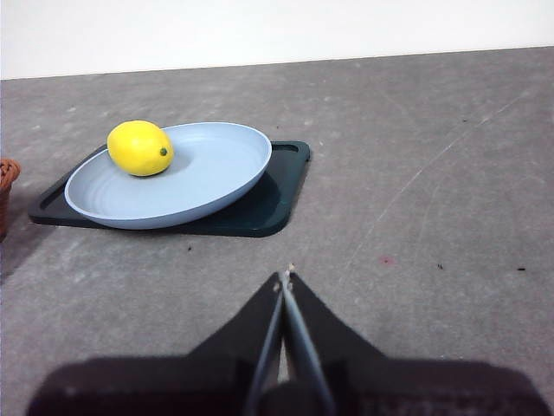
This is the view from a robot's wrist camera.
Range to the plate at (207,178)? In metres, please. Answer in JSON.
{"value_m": 0.395}

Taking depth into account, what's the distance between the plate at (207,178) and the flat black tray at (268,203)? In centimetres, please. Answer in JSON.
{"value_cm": 7.9}

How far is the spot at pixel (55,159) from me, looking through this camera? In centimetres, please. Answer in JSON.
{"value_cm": 49.7}

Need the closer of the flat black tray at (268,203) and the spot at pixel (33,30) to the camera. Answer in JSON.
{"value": "flat black tray at (268,203)"}

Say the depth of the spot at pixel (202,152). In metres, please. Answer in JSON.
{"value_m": 0.443}

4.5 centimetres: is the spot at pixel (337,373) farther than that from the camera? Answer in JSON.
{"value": true}

